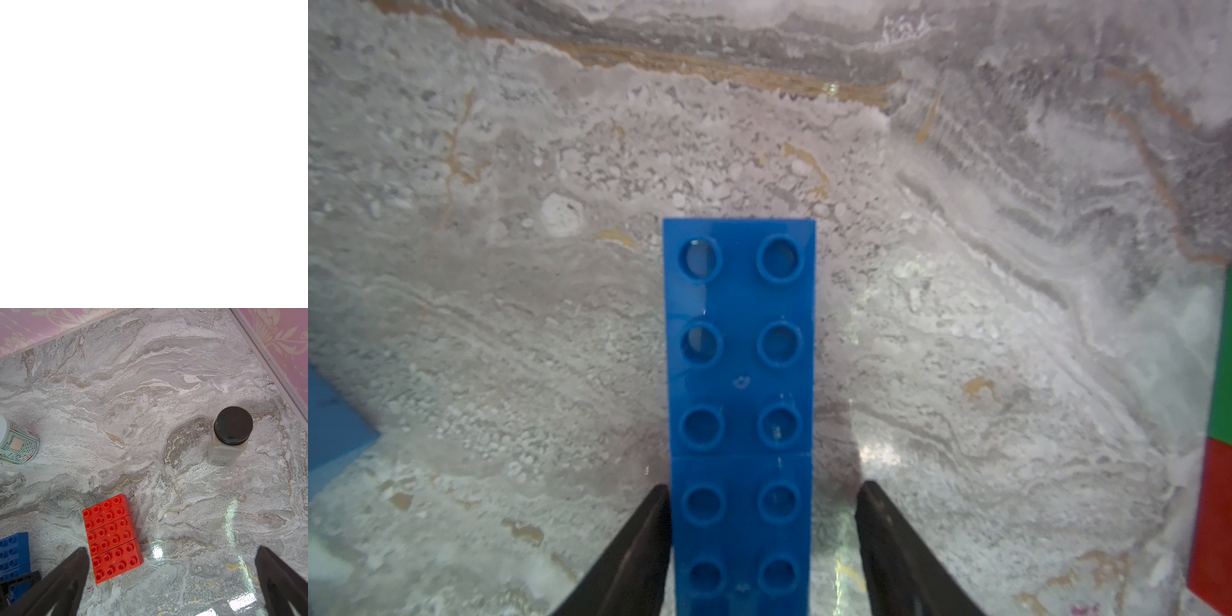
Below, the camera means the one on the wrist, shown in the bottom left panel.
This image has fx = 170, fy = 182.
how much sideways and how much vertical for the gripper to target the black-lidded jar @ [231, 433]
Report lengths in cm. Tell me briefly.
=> 6.7 cm right and 2.4 cm up, roughly.
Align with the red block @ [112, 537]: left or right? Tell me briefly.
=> Should be left.
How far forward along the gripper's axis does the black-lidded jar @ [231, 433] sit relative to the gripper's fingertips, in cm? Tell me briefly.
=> 12.8 cm along the approach axis.
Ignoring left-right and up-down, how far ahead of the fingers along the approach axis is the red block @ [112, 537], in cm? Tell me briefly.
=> About 10.9 cm, forward only.
